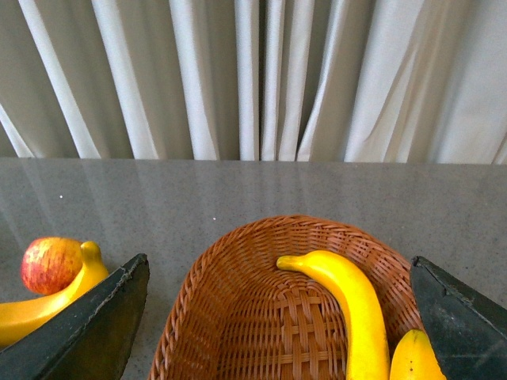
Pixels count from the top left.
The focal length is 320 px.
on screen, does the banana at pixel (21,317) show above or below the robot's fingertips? below
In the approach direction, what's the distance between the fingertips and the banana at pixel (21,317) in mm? about 133 millimeters
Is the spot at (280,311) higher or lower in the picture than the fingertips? lower
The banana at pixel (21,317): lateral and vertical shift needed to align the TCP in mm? left 241 millimeters, down 195 millimeters
